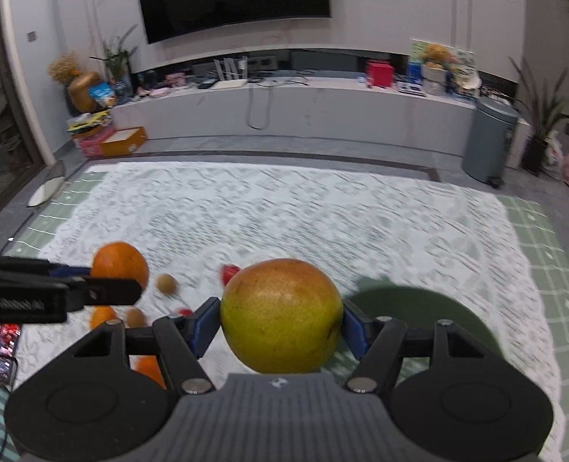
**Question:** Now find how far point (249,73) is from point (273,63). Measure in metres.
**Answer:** 0.17 m

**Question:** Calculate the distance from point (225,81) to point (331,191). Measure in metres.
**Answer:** 1.48 m

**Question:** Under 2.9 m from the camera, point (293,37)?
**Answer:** yes

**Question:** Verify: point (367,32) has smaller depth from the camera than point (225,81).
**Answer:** yes

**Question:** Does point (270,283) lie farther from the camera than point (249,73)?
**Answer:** no

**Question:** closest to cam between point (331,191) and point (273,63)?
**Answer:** point (331,191)

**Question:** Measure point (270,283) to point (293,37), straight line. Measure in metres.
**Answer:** 1.73 m

